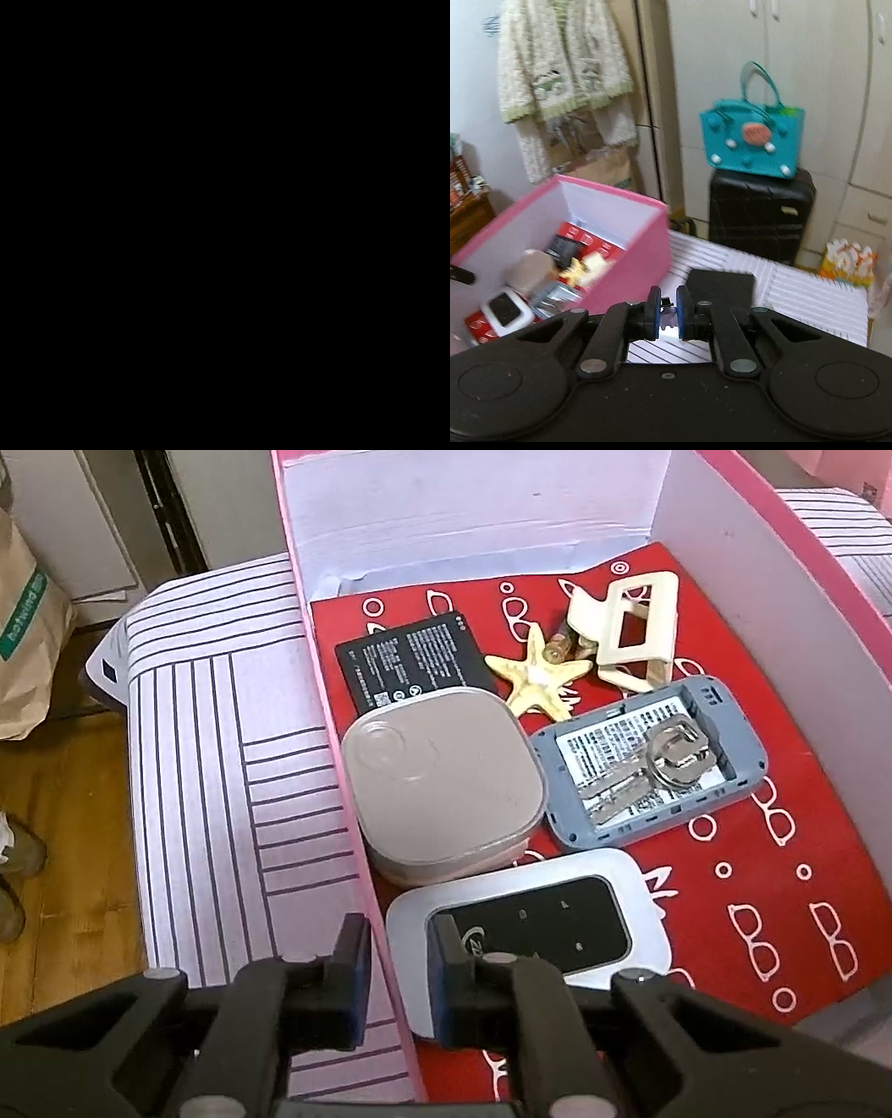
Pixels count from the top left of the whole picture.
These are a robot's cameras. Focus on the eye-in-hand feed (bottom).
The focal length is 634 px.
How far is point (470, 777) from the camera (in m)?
0.236
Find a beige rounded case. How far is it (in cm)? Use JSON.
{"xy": [442, 782], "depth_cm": 23.7}
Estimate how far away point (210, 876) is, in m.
0.256
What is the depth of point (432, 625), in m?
0.293
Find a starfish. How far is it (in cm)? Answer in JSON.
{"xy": [539, 676], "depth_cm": 27.8}
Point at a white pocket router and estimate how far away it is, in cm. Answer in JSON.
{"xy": [534, 929], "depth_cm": 21.5}
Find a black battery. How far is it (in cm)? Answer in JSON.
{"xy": [412, 658], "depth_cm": 28.5}
